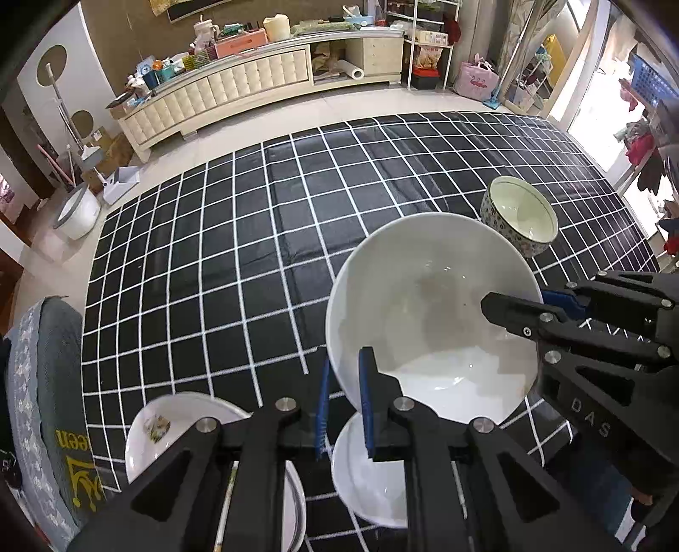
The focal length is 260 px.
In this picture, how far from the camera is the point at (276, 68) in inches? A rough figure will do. around 39 inches
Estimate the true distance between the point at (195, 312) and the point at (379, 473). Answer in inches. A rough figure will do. around 10 inches
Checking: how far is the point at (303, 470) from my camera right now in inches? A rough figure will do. around 7 inches
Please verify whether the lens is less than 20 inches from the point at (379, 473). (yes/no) yes
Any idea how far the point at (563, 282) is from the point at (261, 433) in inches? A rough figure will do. around 15 inches
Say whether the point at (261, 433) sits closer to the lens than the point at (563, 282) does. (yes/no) yes
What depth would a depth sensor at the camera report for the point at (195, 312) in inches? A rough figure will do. around 10 inches
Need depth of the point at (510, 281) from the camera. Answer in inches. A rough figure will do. around 5 inches
